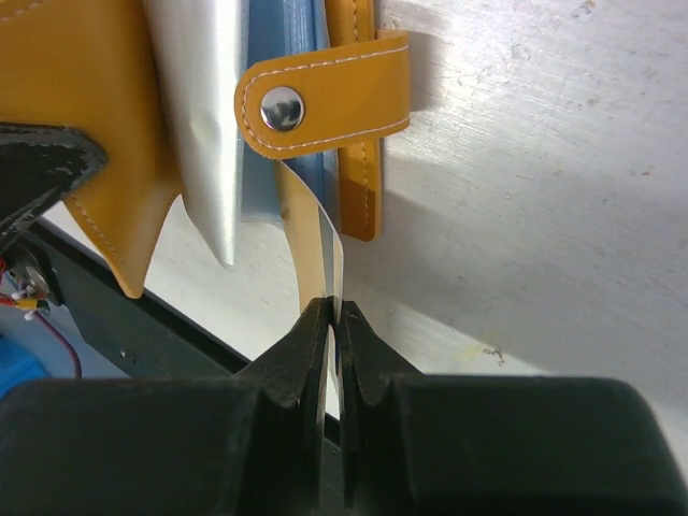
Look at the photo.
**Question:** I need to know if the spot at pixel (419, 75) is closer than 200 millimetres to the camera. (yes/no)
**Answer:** Yes

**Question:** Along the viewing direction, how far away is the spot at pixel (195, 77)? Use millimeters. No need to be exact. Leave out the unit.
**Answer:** 112

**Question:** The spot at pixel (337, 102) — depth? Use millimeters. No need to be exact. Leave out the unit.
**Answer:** 96

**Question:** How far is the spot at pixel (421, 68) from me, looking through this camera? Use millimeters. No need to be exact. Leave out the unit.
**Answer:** 106

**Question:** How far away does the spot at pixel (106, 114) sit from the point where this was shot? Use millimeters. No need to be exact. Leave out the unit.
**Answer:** 116

